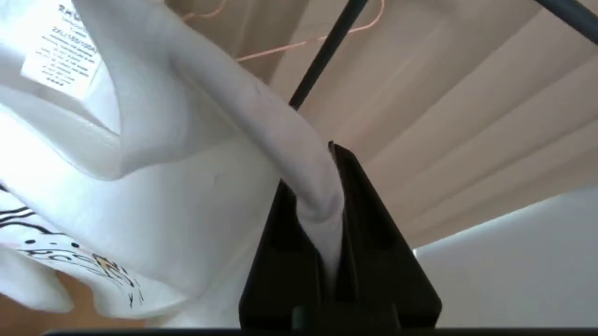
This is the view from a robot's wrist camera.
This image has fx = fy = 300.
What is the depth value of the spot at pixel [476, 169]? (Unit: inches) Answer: 39.8 in
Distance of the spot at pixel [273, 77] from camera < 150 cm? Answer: yes
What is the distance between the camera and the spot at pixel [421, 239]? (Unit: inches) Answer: 60.0 in
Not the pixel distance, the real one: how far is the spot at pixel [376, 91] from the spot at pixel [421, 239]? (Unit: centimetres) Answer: 101.0 cm
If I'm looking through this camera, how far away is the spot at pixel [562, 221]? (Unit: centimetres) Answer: 104.5 cm
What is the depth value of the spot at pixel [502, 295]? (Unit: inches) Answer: 45.3 in
